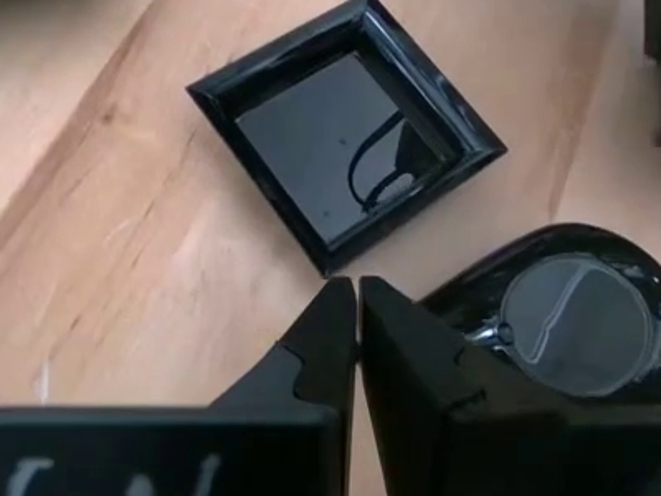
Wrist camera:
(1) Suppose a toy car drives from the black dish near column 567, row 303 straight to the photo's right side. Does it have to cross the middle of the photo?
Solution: No
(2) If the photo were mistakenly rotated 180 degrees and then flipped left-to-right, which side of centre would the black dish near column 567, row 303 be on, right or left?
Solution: Right
